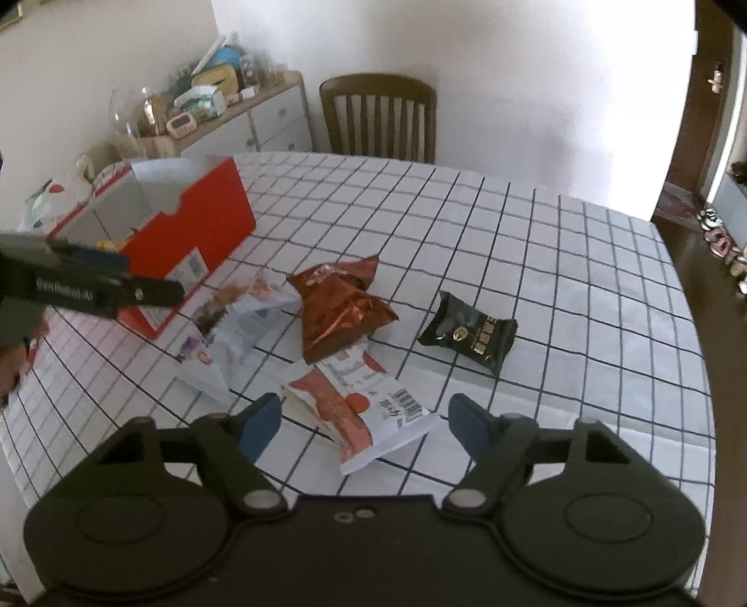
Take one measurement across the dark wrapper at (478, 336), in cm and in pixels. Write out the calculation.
True span ≈ 6.6 cm
Opposite edges: (434, 317), (509, 350)
Apparent span = √((509 − 434)² + (350 − 317)²) = 82 px
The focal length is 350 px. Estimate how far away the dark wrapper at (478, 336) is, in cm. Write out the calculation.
Distance from the camera = focal length × true span ÷ apparent span = 350 × 6.6 ÷ 82 = 28.2 cm
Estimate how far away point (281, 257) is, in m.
0.380
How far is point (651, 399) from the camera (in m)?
0.217
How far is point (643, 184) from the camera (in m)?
0.784
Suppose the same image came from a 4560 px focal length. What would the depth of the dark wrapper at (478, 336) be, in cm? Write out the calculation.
Distance from the camera = focal length × true span ÷ apparent span = 4560 × 6.6 ÷ 82 = 367.0 cm
